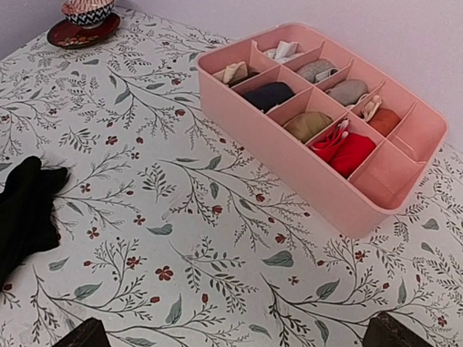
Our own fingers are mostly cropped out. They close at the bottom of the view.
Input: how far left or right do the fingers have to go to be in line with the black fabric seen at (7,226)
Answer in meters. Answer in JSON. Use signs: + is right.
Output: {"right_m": -0.239}
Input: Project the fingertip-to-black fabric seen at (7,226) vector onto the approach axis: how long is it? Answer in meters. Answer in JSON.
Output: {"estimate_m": 0.158}
